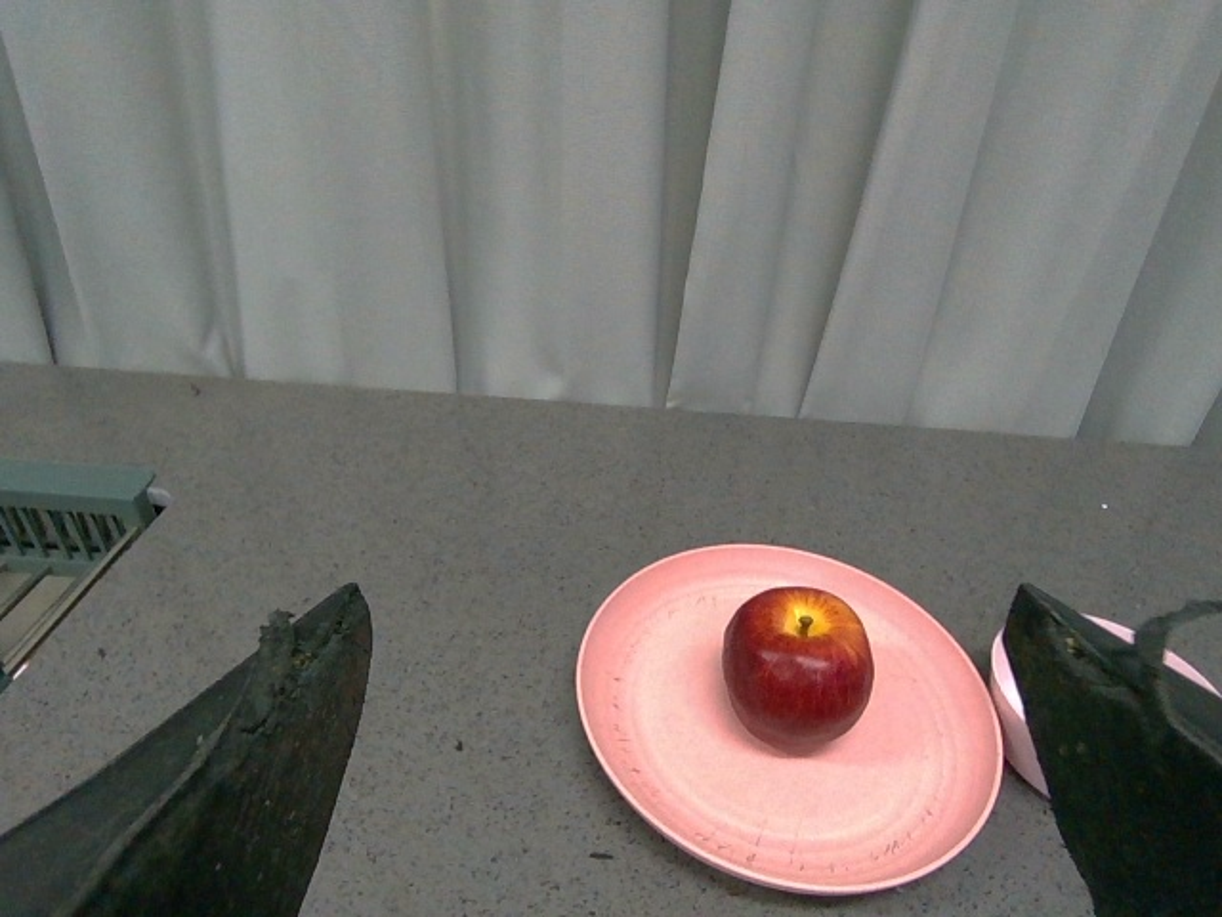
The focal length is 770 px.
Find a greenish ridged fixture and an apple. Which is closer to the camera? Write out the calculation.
Greenish ridged fixture: pixel (69, 516), depth: about 58.1 cm
Apple: pixel (795, 667), depth: about 36.9 cm
Depths: 36.9 < 58.1
Closer: apple
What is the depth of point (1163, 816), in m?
0.074
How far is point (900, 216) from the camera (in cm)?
60.4
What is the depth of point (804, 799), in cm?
38.2
